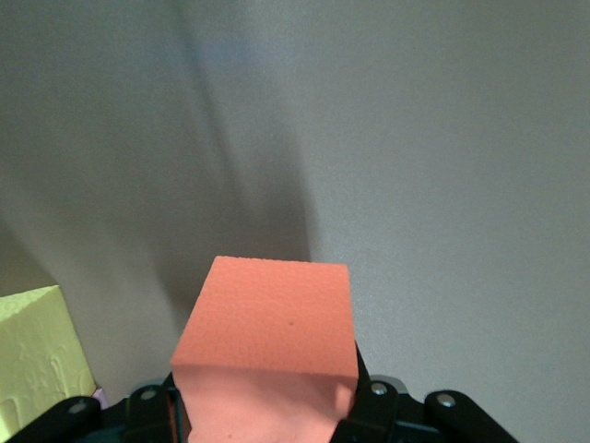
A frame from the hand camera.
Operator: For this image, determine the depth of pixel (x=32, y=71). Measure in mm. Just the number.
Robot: 170
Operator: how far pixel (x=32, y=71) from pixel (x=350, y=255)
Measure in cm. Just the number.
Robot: 18.6
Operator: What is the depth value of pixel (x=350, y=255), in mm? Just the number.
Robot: 205
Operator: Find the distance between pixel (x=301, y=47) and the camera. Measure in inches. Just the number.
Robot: 7.2
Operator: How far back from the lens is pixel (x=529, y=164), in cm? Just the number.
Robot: 20.8
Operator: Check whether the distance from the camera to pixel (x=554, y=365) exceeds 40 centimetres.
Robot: No.
